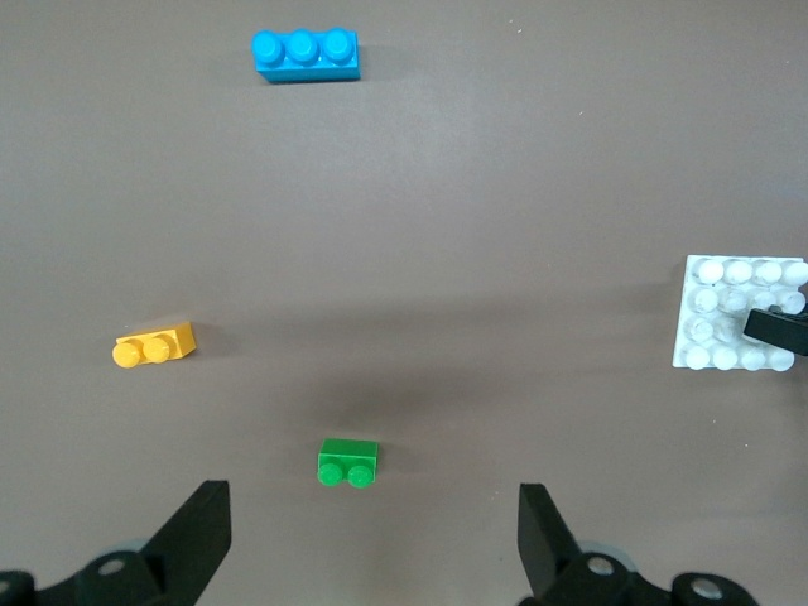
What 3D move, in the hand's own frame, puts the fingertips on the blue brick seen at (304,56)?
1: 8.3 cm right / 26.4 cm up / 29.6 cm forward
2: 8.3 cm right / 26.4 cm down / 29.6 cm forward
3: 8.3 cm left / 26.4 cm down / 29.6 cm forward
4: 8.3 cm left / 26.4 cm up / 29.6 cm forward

4

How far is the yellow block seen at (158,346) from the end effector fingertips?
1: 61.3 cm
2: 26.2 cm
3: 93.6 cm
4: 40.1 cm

4

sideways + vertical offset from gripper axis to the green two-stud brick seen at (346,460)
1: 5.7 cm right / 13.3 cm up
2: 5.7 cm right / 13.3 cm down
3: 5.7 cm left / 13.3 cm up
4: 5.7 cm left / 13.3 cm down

4

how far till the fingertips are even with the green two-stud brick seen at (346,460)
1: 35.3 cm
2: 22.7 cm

1

